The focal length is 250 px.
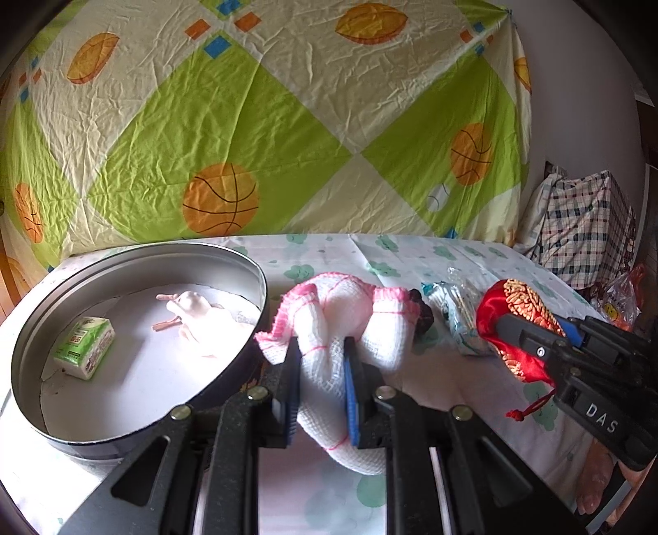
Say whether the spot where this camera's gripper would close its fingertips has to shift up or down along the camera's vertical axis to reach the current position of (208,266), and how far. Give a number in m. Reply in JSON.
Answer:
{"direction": "up", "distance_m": 0.053}

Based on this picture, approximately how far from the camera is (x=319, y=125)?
37.3cm

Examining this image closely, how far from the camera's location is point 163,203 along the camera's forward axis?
38.0 centimetres

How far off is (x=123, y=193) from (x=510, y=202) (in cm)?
87.4

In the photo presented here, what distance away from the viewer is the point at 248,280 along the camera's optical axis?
24.9 cm

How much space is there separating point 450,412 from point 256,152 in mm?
431

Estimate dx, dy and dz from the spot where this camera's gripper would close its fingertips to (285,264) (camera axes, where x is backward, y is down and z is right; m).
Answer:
(-0.255, -0.062, -0.056)

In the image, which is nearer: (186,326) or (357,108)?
(186,326)

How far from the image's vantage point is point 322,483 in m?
0.120

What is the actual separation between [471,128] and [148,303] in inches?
27.12

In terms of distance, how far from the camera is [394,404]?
0.071m

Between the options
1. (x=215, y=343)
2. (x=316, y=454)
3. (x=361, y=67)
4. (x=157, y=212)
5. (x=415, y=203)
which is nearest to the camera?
(x=316, y=454)

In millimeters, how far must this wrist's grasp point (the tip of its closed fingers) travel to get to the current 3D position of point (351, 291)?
35

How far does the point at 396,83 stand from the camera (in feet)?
1.140

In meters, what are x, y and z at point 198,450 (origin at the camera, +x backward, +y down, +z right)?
(-0.061, 0.055, -0.040)

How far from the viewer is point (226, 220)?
0.438 metres

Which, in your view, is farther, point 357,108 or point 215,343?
point 357,108

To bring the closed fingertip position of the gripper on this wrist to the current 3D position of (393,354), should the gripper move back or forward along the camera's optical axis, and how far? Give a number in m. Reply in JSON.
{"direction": "back", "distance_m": 0.028}

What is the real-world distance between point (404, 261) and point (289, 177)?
0.250 metres

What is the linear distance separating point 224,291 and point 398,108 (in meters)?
0.432

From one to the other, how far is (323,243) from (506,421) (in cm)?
40.3

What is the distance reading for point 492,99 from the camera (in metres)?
0.376

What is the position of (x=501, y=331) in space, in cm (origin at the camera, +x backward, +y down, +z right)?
(-12.6, 3.1, 11.2)

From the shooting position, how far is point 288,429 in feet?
0.226

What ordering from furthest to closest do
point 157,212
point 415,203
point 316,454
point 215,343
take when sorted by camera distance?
point 415,203 > point 157,212 > point 215,343 > point 316,454

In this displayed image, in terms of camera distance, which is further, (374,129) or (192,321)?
(374,129)

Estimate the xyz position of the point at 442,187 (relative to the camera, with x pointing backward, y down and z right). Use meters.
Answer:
(-0.489, -0.212, 0.271)
